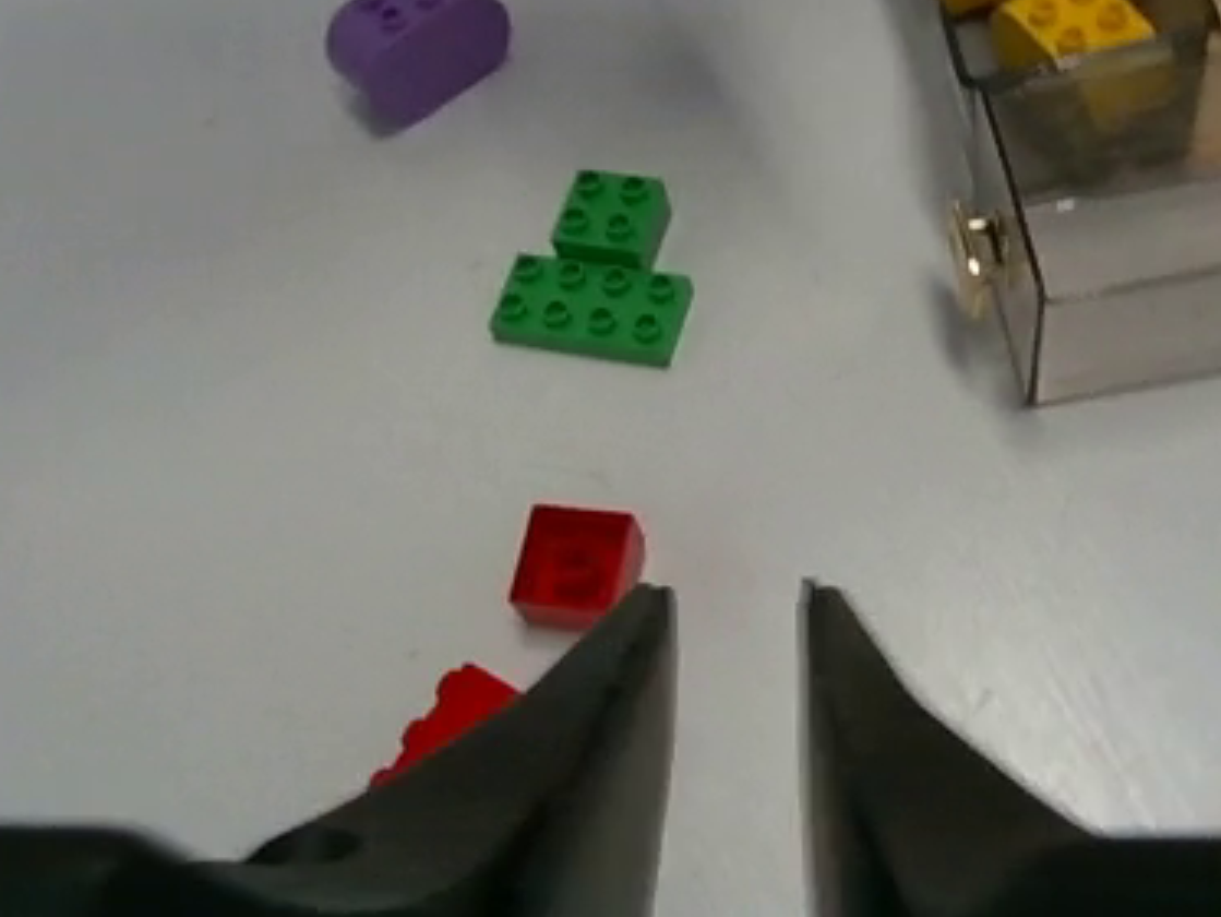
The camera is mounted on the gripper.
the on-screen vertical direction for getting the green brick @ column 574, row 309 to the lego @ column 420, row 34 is up
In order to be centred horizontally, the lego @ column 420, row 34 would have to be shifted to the right.
